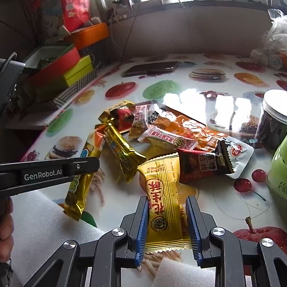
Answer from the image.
Prompt: The yellow peanut candy seen at x=163, y=203 is less than 8 centimeters from camera, true? Yes or no?
Response: No.

Prompt: What depth does the camera see the surface at x=191, y=28 at in cm? Leave out the unit.
Response: 48.7

Prompt: How far into the scene is the surface at x=150, y=137, counting from the camera in cm? Leave out the unit.
Response: 21.3

Prompt: please estimate depth for the surface at x=115, y=238
I need it in cm. Leave out the unit.
Response: 7.1

Prompt: Give the depth of the surface at x=274, y=114 relative to the camera. I need it in cm. Leave out the unit.
Response: 13.7

Prompt: Can you tell how much farther the camera is from the surface at x=210, y=48 than from the surface at x=217, y=210 in cm? Leave out the unit.
Response: 36.6

Prompt: the depth at the surface at x=255, y=139 in cm? Leave out the unit.
Response: 18.4

